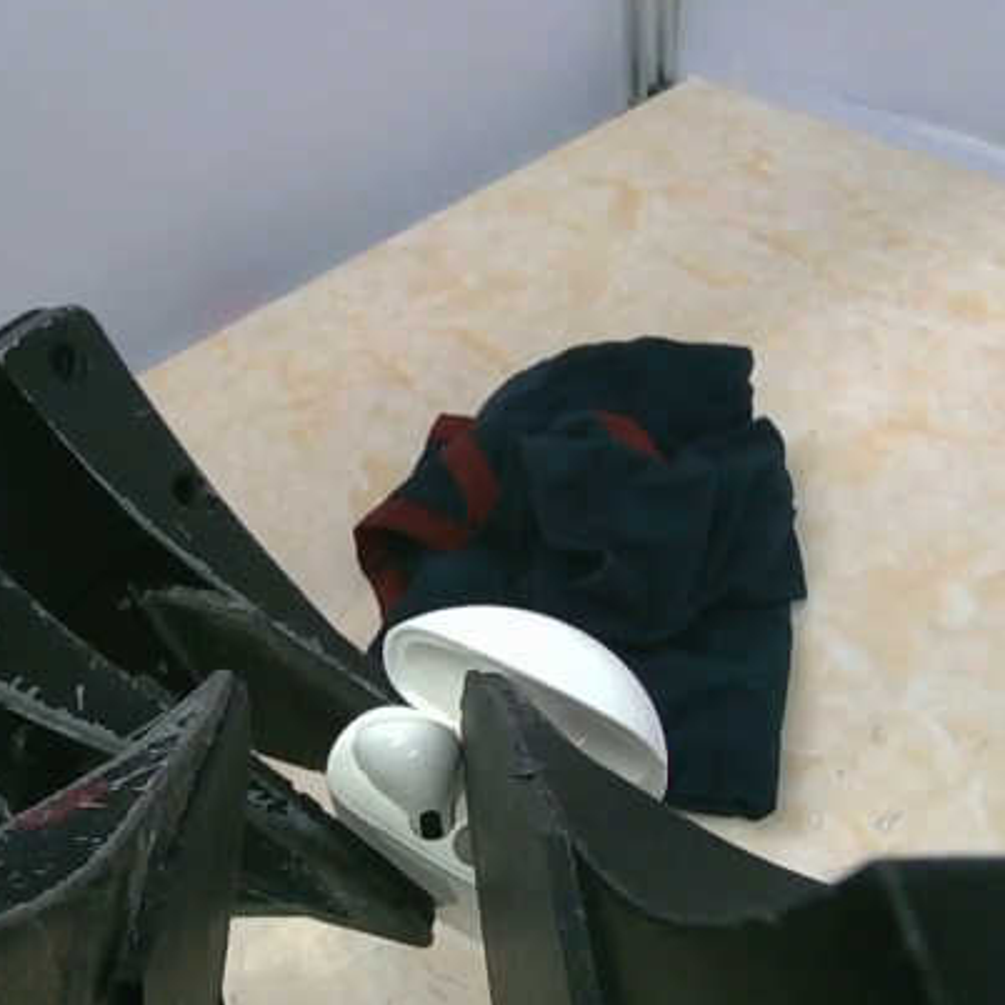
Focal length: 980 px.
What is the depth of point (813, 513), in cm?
47.0
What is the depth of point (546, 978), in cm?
8.6
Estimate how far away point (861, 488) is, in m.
0.475
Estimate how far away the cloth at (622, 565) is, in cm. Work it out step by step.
Actual size ≈ 21.0 cm
Edge pixels: (356, 530), (804, 590)
Size in the image = √((804 − 356)² + (590 − 530)²) = 452 px
Distance from the camera = focal length × actual size ÷ size in the image = 980 × 21.0 ÷ 452 = 45.5 cm
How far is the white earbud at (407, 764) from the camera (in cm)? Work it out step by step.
Actual size ≈ 1.5 cm
Edge pixels: (407, 718), (407, 821)
Size in the image = 821 − 718 = 103 px
Distance from the camera = focal length × actual size ÷ size in the image = 980 × 1.5 ÷ 103 = 14.3 cm
